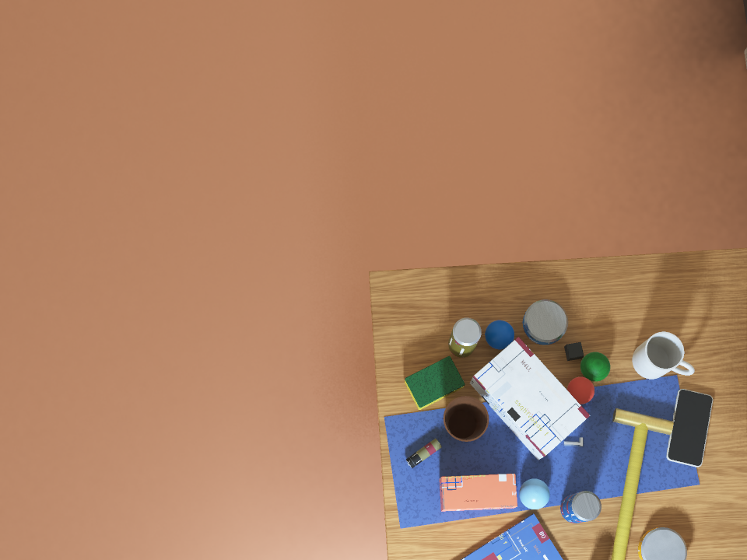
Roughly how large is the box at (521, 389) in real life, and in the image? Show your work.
Real size ≈ 19.4 cm
Endpoints: (493, 358), (564, 438)
Size in the image = √((564 - 493)² + (438 - 358)²) = 107 px
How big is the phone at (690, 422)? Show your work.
Real size ≈ 14.1 cm
Endpoints: (683, 464), (696, 392)
Size in the image = √((696 - 683)² + (464 - 392)²) = 73 px
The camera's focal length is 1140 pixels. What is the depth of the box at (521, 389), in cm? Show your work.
Distance from the camera = focal length · real size / size in the image = 1140 · 19.4 / 107 = 206.7 cm
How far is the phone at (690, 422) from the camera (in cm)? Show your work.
Distance from the camera = focal length · real size / size in the image = 1140 · 14.1 / 73 = 220.2 cm
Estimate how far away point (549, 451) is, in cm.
208.5
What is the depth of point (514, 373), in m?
2.118
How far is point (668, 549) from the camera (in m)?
2.103
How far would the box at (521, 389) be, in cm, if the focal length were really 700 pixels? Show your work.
Distance from the camera = focal length · real size / size in the image = 700 · 19.4 / 107 = 126.9 cm
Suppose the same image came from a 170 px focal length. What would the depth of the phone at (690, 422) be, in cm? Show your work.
Distance from the camera = focal length · real size / size in the image = 170 · 14.1 / 73 = 32.8 cm
